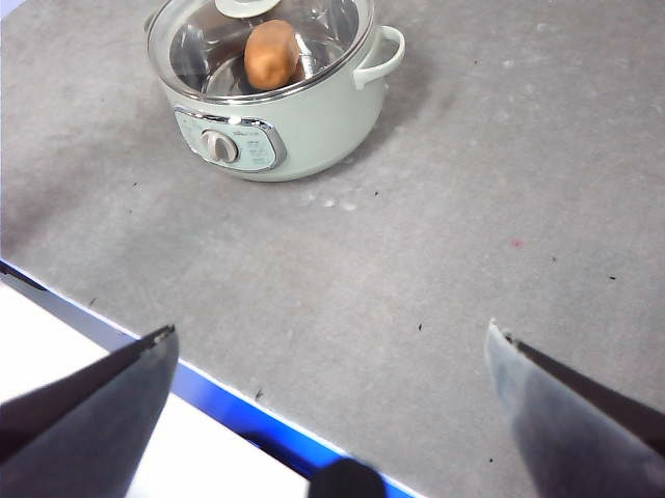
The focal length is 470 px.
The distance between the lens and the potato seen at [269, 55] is 515 mm.
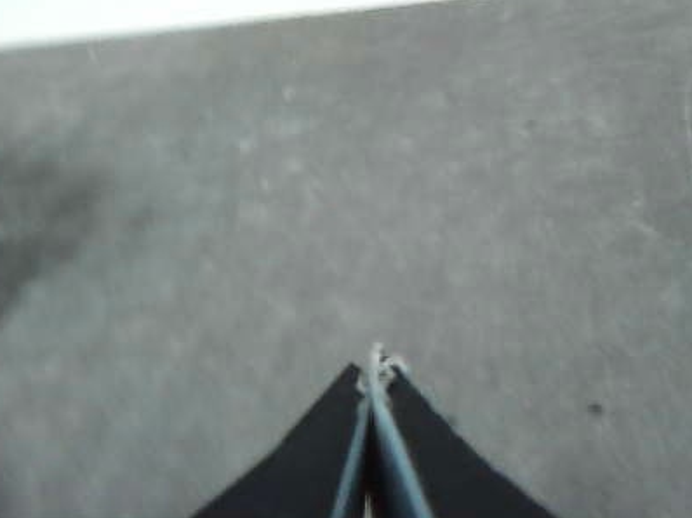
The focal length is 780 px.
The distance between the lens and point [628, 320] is 320 mm.
